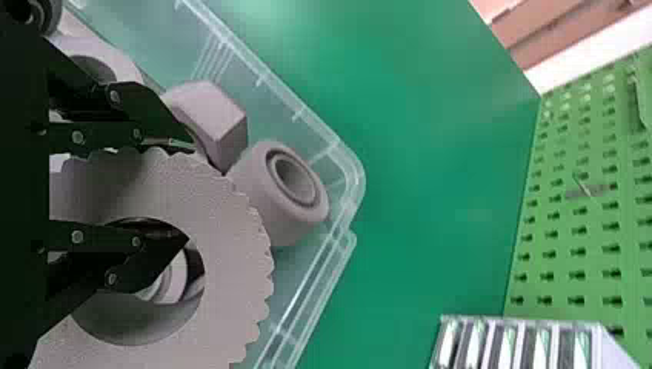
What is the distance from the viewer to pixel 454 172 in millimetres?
682

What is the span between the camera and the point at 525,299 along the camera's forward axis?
24.65 inches

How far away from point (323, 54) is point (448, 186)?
0.347 m

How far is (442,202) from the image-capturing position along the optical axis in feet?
2.088

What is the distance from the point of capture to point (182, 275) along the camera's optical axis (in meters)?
0.308

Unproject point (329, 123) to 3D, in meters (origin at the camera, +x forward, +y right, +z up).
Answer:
(0.539, 0.004, 0.103)

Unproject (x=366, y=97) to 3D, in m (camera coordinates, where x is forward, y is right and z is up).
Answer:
(0.602, 0.071, 0.163)

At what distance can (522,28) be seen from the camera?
2314 mm

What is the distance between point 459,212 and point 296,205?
455mm

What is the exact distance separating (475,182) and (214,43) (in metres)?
0.601

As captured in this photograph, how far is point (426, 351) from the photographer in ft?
1.694

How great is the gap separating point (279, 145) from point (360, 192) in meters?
0.097

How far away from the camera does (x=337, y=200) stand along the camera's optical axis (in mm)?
347

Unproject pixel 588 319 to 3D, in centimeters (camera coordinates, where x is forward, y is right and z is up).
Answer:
(52.6, 41.8, -21.1)

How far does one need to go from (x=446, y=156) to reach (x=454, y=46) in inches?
12.73

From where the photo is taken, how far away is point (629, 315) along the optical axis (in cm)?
48.8

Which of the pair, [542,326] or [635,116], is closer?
[542,326]

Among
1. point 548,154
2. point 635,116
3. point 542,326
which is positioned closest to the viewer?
point 542,326

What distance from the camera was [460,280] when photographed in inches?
23.72

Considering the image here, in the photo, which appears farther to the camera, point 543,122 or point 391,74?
point 543,122

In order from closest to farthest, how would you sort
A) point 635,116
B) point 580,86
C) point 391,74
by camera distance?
point 391,74 → point 635,116 → point 580,86

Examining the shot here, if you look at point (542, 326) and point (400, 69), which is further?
point (400, 69)

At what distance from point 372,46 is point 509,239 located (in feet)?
1.646
